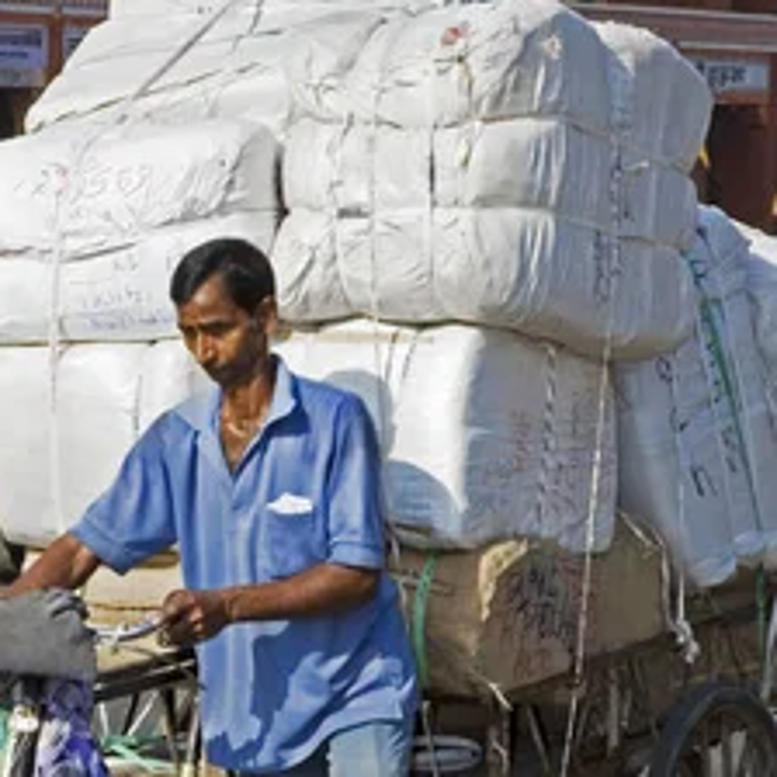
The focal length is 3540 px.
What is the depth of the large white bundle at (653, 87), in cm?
681.2
